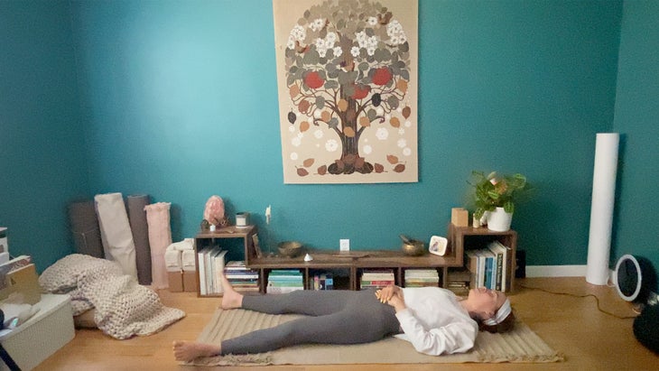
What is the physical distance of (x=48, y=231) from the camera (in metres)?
2.95

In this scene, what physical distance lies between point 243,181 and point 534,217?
7.60 ft

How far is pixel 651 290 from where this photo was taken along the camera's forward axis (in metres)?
2.74

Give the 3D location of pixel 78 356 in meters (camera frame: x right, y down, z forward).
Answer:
(-1.41, 0.95, 2.35)

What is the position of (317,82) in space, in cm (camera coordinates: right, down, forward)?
(-9, -77, 315)

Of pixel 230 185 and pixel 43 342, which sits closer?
pixel 43 342

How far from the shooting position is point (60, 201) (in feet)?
10.1

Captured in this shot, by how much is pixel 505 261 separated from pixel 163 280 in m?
2.58

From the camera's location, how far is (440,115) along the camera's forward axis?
3.19 meters

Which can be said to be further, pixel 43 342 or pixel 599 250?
pixel 599 250

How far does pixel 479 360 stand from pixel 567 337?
0.65 m

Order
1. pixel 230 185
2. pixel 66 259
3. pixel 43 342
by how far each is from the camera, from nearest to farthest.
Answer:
pixel 43 342 → pixel 66 259 → pixel 230 185

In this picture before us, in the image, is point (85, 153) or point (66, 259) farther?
point (85, 153)

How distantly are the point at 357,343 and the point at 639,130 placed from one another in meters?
2.42

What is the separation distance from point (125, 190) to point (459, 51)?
281cm

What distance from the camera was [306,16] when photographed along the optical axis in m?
3.08

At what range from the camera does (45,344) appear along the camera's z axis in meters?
2.31

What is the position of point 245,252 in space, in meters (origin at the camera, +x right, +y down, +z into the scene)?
(-0.62, 0.49, 3.08)

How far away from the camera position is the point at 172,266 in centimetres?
318

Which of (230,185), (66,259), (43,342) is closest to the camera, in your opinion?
(43,342)

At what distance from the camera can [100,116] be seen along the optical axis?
130 inches

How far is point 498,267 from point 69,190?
323cm

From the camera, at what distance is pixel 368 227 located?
131 inches
